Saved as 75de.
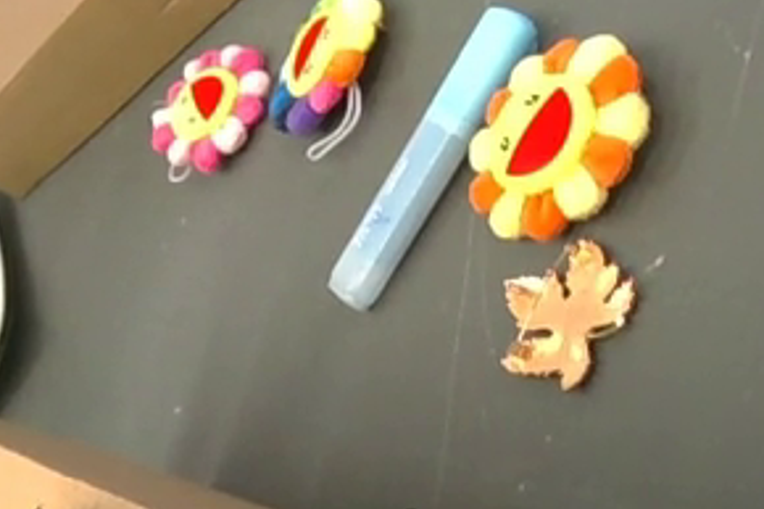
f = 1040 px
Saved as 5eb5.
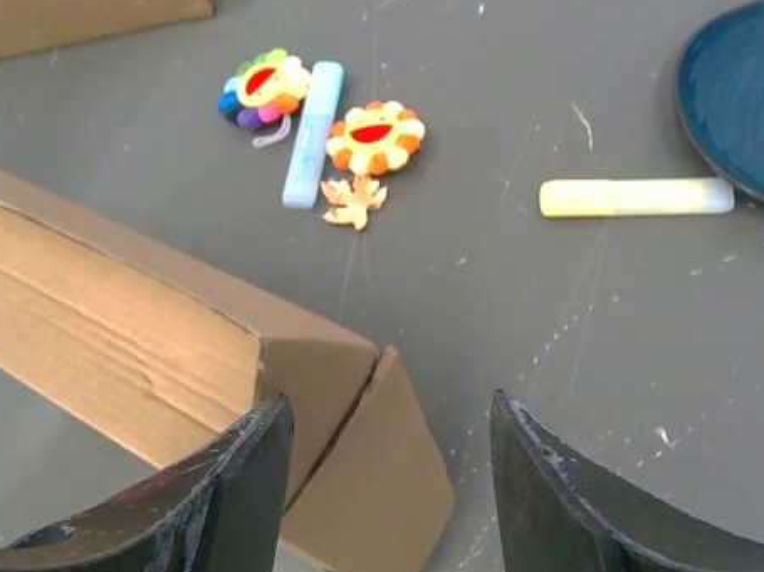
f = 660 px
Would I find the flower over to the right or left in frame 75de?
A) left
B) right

B

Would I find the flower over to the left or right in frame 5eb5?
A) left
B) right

A

